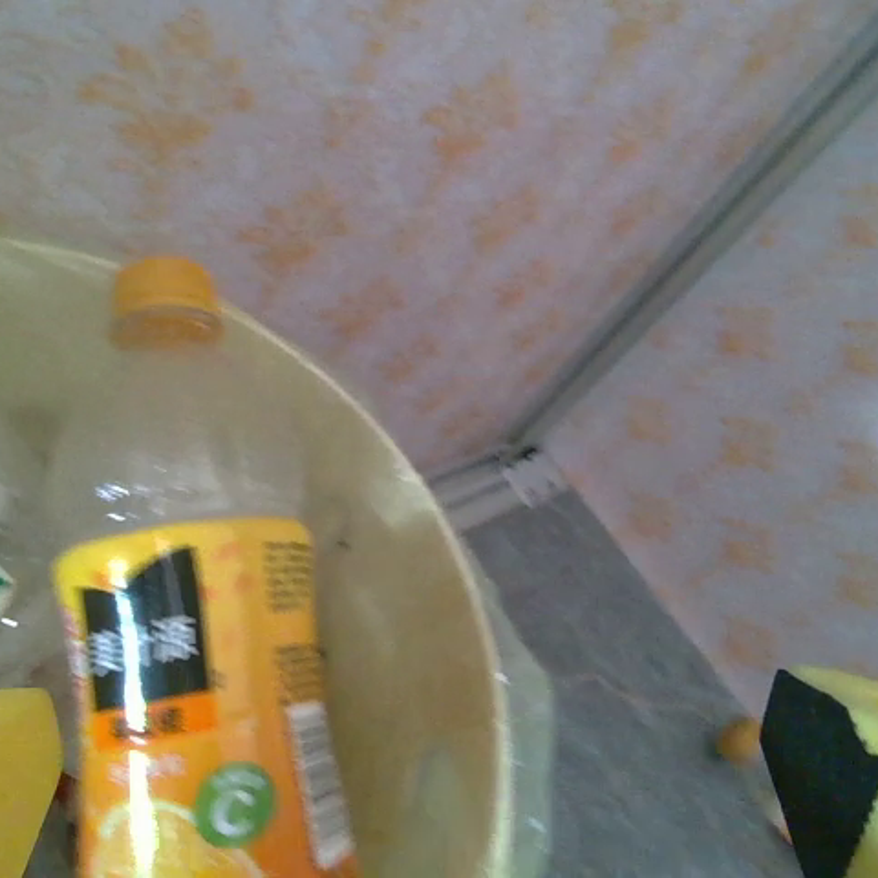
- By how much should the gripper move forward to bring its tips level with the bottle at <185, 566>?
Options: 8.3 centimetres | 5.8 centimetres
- 5.8 centimetres
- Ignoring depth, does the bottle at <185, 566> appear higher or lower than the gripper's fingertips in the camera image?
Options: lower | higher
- higher
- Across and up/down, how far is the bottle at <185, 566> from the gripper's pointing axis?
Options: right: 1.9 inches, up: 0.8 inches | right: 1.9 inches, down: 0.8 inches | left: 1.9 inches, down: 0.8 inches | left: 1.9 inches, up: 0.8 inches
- left: 1.9 inches, down: 0.8 inches
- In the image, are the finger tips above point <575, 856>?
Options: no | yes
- yes
